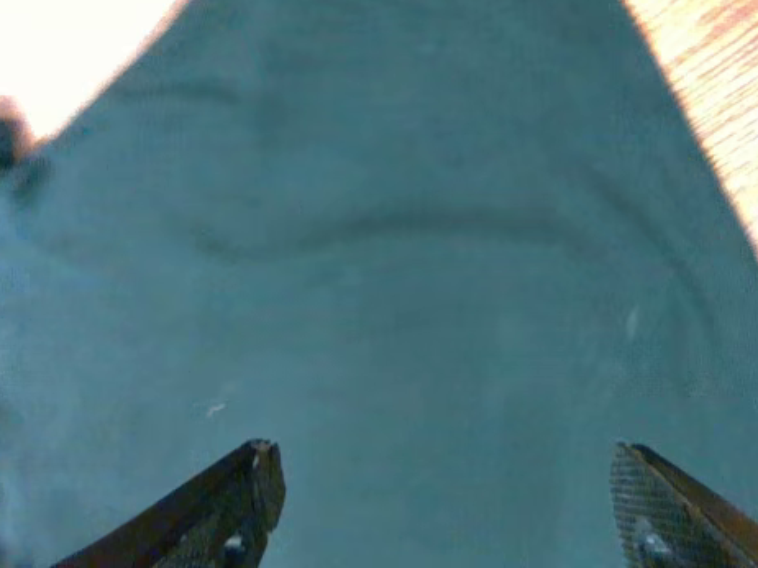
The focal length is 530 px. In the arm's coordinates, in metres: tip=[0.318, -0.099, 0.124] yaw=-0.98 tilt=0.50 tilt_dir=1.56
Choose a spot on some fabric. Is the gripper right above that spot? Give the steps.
Fabric: pixel (369, 247)
Going straight down, the gripper lands at: (584, 311)
Gap right in the picture: about -0.102 m
Gap up in the picture: about 0.020 m
Picture right, in the arm's axes = (cos(yaw), sin(yaw)) = (cos(-0.98), sin(-0.98)) = (0.557, -0.830)
Picture up, in the arm's axes = (-sin(yaw), cos(yaw)) = (0.830, 0.557)
Move = gap right * picture right + gap up * picture up = -0.102 * (0.557, -0.830) + 0.020 * (0.830, 0.557) = (-0.040, 0.096) m
Goal = tip + move = (0.318, -0.099) + (-0.040, 0.096) = (0.278, -0.003) m
Distance to move = sqrt((-0.040)^2 + 0.096^2) = 0.104 m
Lined up (within 0.02 m)? 0.104 >= 0.02, so no
